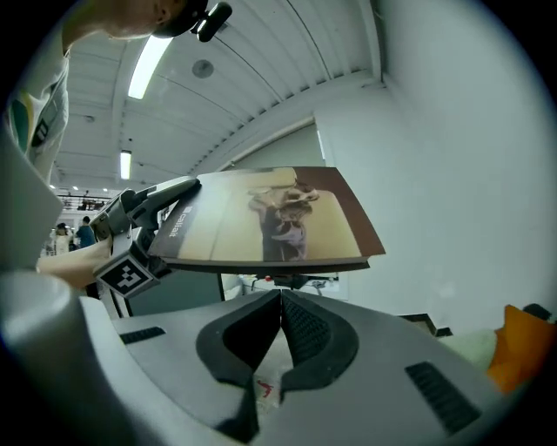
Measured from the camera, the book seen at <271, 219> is 144 mm away.
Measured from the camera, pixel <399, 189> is 976 mm away.
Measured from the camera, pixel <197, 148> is 2251 mm away.
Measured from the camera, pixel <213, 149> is 2399 mm away.
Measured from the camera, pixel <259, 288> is 1880 mm away.
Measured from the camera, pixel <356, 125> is 1153 mm away.
